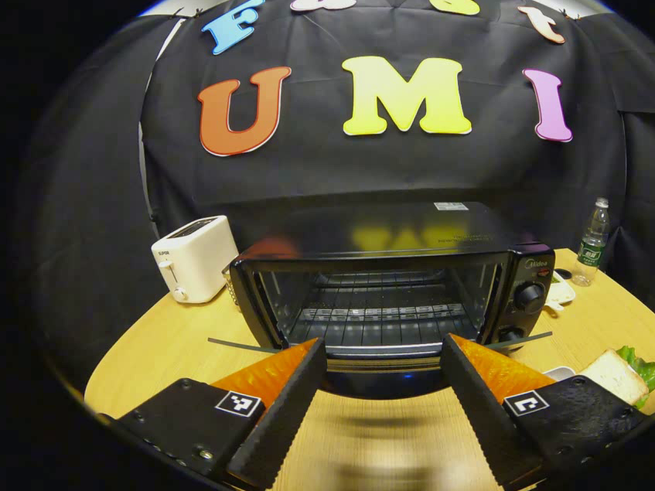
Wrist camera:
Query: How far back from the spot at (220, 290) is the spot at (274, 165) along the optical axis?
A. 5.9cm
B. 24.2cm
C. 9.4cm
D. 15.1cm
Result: C
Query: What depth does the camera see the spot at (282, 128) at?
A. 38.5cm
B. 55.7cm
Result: B
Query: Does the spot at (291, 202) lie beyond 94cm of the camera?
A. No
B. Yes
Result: A
